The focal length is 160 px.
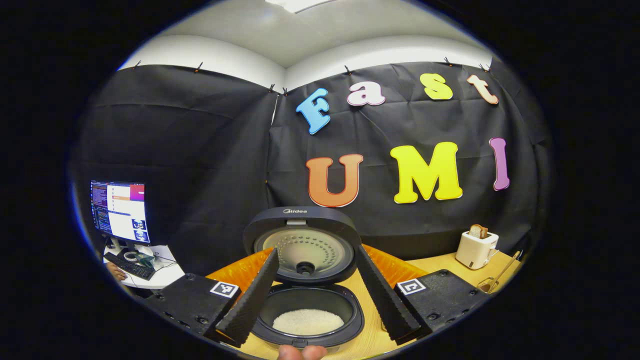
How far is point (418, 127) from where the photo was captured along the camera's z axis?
1.896 feet

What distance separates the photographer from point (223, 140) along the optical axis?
75.0 cm

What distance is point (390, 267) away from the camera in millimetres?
94

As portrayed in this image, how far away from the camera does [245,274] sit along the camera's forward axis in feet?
0.289

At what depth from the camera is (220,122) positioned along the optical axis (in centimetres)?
72.7

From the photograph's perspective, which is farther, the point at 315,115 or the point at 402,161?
the point at 315,115

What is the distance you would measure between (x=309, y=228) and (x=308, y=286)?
21.6 cm

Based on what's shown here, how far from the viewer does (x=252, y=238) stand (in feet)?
0.793

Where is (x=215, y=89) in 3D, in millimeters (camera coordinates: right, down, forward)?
(-634, -647, 665)

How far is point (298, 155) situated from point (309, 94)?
0.493 meters

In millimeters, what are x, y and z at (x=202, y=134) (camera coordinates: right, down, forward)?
(-624, -287, 656)

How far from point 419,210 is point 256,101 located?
1.192 meters

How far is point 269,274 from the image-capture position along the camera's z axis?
4.14 inches

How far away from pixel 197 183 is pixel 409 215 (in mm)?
1022

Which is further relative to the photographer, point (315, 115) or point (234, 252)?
point (315, 115)

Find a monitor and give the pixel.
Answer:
(120, 211)

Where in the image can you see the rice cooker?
(306, 309)

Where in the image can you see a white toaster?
[476, 248]

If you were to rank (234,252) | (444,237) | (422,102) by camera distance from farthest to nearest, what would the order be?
1. (234,252)
2. (422,102)
3. (444,237)

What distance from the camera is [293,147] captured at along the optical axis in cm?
91.2
